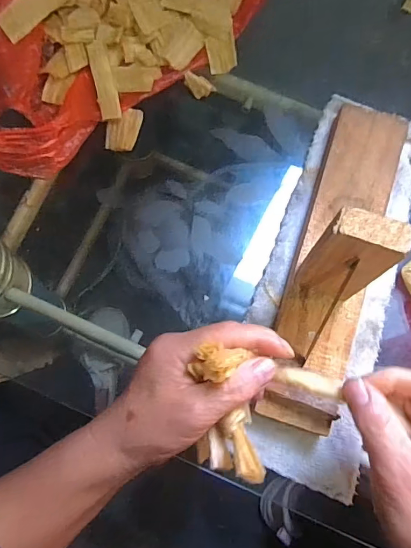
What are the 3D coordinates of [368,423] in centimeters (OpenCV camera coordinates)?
(9.6, 8.9, 24.9)

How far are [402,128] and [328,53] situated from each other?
0.696ft

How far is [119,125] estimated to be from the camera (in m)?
0.393

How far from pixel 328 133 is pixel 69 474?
0.354 m

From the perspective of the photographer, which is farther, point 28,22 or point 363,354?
point 28,22

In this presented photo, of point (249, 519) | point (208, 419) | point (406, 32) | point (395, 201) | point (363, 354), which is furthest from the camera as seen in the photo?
point (249, 519)

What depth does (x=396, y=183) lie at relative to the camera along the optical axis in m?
0.390

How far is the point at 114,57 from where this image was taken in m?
0.404

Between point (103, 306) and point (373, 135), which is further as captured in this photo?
point (103, 306)

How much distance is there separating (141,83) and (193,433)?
0.318 meters

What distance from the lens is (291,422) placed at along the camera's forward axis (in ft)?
1.029

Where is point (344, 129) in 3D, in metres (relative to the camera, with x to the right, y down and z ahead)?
(0.118, -0.122, 0.386)

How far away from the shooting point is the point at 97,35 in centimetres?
40.2

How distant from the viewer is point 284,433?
330 mm

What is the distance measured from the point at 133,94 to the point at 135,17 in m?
0.067

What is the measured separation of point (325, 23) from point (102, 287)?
49.8 cm

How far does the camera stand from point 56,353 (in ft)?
2.096

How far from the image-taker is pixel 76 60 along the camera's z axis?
0.398 m

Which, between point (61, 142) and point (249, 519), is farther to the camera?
point (249, 519)

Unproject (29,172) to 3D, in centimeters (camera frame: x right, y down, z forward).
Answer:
(-15.3, -8.7, 36.6)

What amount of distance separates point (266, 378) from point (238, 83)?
40.8cm

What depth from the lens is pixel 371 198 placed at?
0.369 m

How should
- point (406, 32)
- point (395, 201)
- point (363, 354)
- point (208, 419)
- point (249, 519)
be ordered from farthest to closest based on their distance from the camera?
point (249, 519), point (406, 32), point (395, 201), point (363, 354), point (208, 419)
